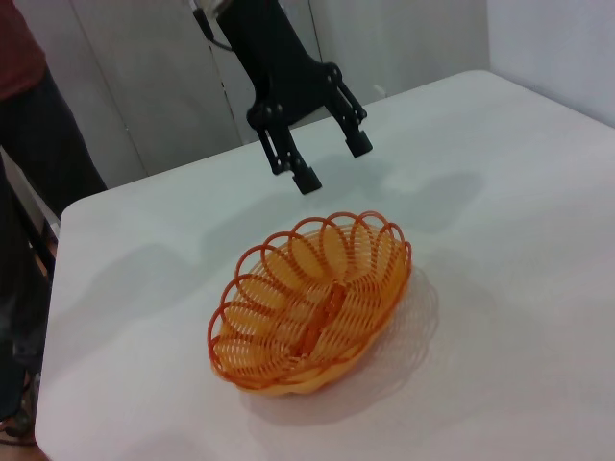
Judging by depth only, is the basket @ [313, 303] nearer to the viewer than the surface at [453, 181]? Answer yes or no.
Yes.
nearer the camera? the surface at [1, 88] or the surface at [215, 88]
The surface at [1, 88], I think.
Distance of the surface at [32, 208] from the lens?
Depth: 187.9 centimeters.
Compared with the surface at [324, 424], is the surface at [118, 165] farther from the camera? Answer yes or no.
Yes.
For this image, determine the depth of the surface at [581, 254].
Maybe 47.7 centimeters.
